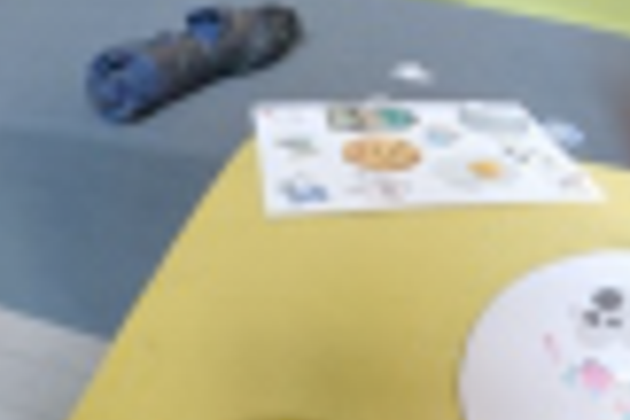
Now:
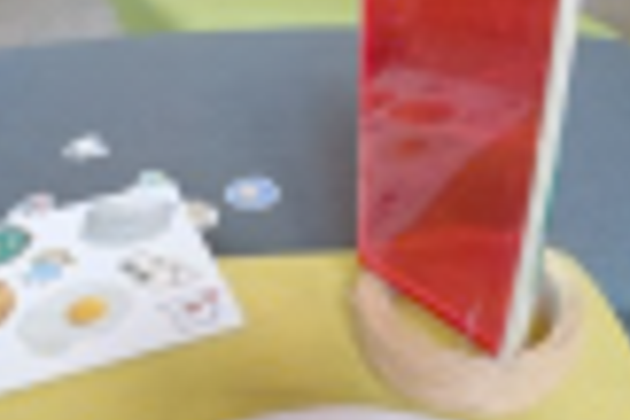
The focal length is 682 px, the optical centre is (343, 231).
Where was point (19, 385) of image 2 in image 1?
[445, 204]
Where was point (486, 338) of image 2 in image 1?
out of view
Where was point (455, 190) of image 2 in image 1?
out of view
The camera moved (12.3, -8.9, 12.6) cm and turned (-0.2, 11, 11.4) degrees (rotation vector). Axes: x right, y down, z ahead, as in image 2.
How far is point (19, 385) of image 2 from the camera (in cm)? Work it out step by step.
In image 1: (445, 204)
Lens distortion: too large to triangulate
Depth ≈ 27.3 cm
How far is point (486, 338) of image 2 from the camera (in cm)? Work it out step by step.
In image 1: out of view, so can't triangulate
Depth ≈ 26.0 cm
